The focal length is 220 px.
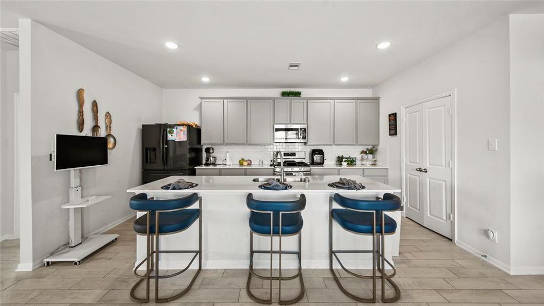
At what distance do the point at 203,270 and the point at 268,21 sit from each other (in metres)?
2.76

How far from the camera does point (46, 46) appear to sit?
8.36 feet

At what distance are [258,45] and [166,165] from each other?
9.29ft

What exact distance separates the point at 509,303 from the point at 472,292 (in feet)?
0.76

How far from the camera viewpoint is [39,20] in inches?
95.1

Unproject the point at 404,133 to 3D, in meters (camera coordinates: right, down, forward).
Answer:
(2.40, -0.36, 4.02)

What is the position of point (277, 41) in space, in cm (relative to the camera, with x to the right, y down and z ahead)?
(7, -143, 282)

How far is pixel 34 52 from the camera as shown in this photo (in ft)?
7.95

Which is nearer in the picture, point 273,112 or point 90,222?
point 90,222

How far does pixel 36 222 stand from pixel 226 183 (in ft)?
6.87

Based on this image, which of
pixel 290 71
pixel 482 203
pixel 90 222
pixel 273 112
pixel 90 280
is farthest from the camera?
pixel 273 112

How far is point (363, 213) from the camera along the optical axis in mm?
2201

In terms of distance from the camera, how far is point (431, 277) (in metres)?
2.22

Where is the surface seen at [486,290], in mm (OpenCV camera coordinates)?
(1947, 1249, 2012)

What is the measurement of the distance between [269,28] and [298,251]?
2465 mm

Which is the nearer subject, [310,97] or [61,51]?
[61,51]

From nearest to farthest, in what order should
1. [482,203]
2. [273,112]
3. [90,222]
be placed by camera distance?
[482,203], [90,222], [273,112]

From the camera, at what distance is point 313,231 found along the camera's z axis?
2387 mm

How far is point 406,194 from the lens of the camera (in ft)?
13.1

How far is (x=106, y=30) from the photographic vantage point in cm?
261

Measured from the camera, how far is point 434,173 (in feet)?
10.8

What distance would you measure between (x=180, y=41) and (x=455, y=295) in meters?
3.98

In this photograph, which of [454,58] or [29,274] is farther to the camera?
[454,58]
